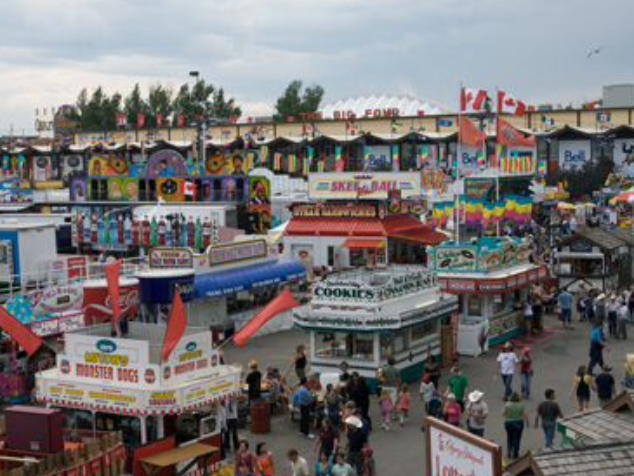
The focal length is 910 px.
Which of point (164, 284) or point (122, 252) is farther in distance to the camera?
point (122, 252)

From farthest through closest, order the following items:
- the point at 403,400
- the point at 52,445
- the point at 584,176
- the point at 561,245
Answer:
the point at 584,176 → the point at 561,245 → the point at 403,400 → the point at 52,445

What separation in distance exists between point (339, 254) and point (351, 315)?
63.2ft

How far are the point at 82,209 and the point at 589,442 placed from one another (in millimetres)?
44794

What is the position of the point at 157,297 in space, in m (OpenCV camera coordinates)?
(-4.60, 1.73, 26.04)

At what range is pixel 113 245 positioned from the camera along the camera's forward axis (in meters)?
42.9

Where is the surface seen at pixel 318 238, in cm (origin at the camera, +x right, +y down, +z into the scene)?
(7, 5, 4077)

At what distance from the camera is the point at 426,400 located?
19.6 metres

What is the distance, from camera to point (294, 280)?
33079 millimetres

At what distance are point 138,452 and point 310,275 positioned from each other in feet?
79.9

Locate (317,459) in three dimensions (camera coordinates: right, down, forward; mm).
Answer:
(1, 4011, 16307)

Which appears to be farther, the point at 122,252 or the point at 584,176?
the point at 584,176

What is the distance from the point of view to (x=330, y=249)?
134 feet

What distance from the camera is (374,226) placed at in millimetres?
40272

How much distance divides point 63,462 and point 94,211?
3588 centimetres

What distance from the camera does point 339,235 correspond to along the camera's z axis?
4051 cm

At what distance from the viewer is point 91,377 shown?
15124mm

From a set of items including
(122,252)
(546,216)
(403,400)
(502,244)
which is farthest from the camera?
(546,216)

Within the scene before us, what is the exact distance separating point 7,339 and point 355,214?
2159 cm

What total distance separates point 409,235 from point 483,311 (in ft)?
45.5

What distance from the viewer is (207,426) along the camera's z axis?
15.7 metres

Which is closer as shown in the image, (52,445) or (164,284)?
(52,445)

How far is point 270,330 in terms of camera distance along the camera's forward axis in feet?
98.8
